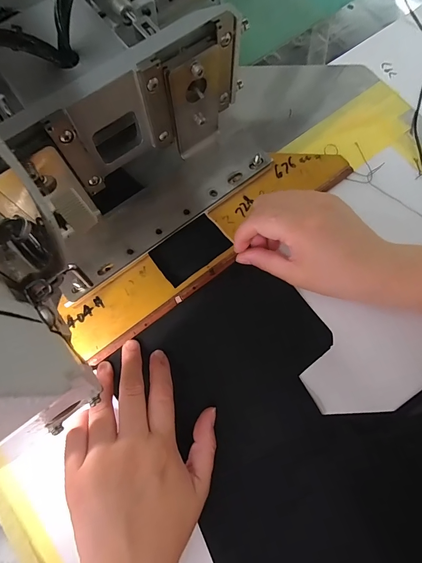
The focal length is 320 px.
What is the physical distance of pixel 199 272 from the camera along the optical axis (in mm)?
285

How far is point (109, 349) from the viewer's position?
0.880 ft

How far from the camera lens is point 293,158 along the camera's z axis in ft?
1.018

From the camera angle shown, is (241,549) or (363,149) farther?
(363,149)

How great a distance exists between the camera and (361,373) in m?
0.269

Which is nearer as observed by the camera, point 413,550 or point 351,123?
point 413,550

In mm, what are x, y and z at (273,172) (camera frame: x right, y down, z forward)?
(59, -103, 306)

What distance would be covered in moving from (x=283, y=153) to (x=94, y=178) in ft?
0.580

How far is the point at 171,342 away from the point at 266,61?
1.044 feet

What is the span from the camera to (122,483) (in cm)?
19.4

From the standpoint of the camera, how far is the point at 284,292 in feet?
0.939

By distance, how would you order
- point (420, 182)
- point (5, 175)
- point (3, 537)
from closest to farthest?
point (5, 175), point (3, 537), point (420, 182)

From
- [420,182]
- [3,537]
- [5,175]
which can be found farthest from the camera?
[420,182]

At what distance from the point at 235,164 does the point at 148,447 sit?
24.1 centimetres

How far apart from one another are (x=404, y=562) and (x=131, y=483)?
203 millimetres

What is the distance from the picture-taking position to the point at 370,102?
33.2 cm

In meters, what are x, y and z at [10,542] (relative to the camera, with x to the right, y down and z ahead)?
(-0.145, 0.188, 0.234)

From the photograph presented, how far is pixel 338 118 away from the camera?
1.058 feet

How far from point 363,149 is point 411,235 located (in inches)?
3.80

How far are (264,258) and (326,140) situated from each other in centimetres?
14.8

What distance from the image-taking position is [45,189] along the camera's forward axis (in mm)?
224

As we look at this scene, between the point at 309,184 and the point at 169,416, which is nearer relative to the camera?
the point at 169,416

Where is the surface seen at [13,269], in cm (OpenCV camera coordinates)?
(-8.0, -0.5, 13.1)
